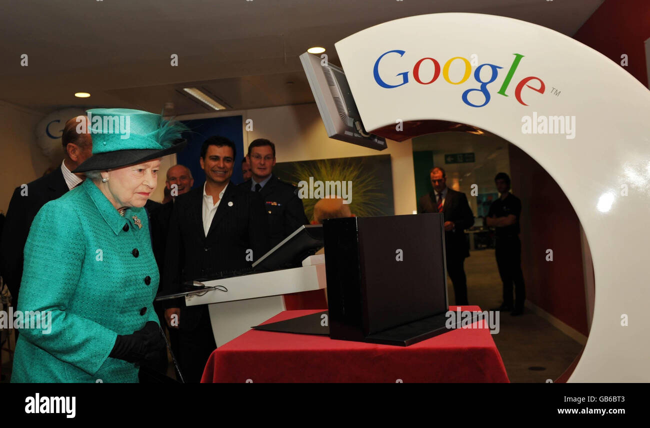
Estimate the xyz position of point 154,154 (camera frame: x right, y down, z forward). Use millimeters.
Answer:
(-465, -163, 1379)

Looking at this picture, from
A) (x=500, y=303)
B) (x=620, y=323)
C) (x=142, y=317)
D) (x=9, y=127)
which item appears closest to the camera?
(x=620, y=323)

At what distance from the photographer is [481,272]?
1009cm

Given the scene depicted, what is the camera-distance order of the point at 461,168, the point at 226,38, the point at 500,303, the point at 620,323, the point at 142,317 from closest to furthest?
the point at 620,323
the point at 142,317
the point at 226,38
the point at 500,303
the point at 461,168

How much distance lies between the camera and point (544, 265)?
5.78m

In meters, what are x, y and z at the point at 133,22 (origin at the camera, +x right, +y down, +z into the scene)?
(-1.43, -1.44, 3.80)

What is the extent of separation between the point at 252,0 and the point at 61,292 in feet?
9.27

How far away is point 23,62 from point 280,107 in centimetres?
280

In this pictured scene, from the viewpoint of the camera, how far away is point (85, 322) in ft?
4.10

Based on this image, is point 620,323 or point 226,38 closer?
point 620,323

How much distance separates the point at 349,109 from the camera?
134cm

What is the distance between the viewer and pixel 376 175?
6121mm

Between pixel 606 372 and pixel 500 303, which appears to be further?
pixel 500 303

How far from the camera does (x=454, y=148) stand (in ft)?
33.5

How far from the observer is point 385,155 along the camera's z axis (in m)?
6.13

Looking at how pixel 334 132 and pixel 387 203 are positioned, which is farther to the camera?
pixel 387 203

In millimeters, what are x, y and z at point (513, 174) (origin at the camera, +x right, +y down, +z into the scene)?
(2668, -563, 7176)

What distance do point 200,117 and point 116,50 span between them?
2168mm

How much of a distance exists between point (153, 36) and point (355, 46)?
338 centimetres

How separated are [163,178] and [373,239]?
5.87 meters

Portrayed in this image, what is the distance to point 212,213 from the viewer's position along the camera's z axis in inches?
107

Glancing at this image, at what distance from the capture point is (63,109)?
20.0ft

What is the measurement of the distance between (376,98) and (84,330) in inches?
35.7
